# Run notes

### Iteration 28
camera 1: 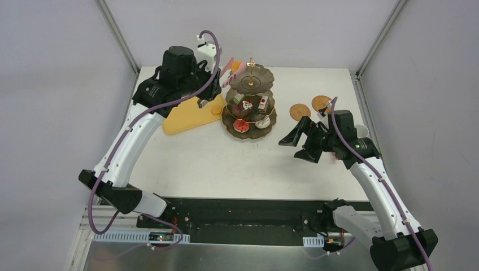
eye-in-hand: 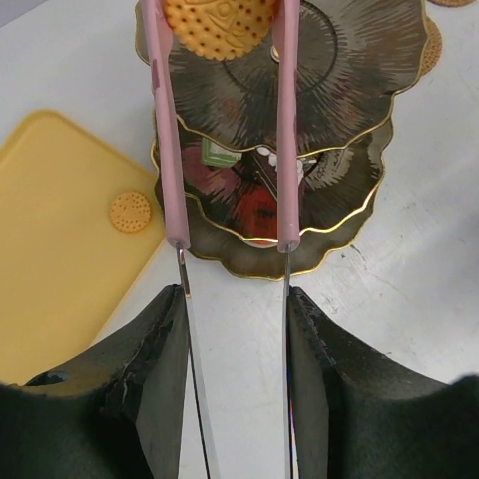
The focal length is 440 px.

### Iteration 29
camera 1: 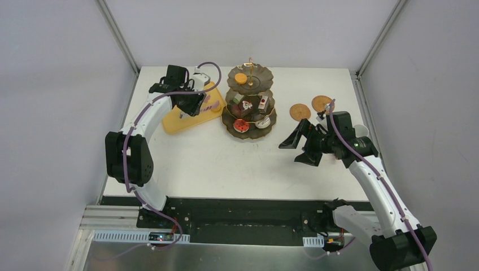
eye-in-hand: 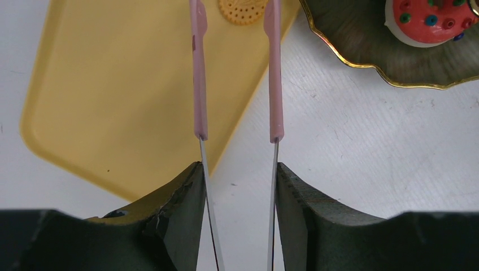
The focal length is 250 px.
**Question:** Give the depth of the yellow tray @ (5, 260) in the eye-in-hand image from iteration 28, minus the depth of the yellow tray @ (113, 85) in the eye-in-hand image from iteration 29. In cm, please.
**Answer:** 21.3

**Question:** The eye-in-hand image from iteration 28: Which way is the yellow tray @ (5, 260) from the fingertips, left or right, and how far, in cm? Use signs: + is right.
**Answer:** -26.9

